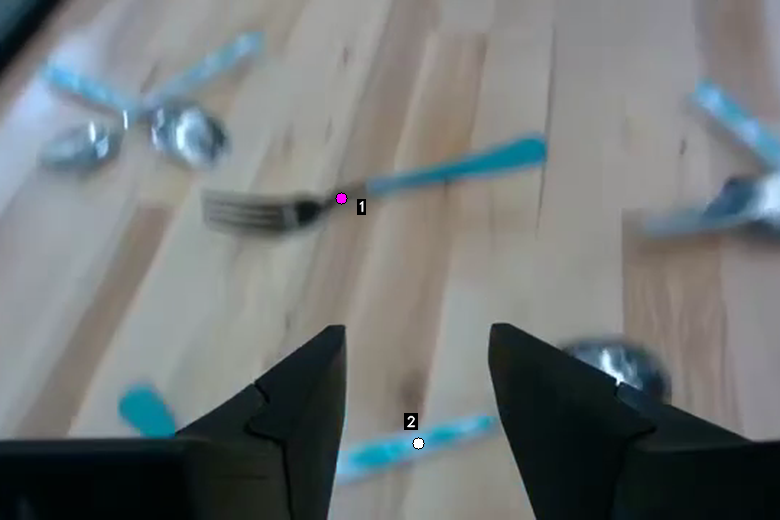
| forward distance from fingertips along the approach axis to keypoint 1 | 18cm. |
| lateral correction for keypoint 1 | 3cm left. |
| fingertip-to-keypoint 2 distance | 12cm. |
